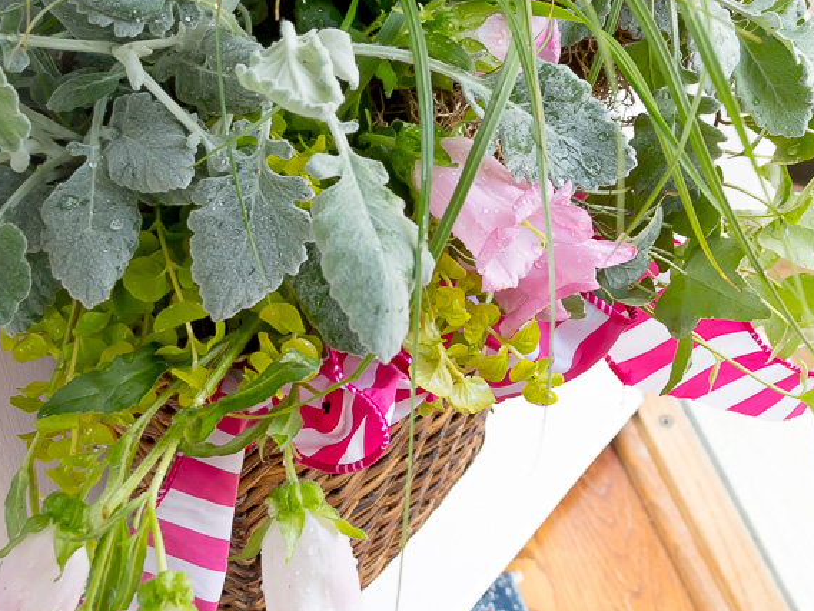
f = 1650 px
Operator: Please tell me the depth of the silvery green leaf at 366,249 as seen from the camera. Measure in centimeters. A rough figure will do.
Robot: 64
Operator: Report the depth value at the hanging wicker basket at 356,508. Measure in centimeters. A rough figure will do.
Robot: 90
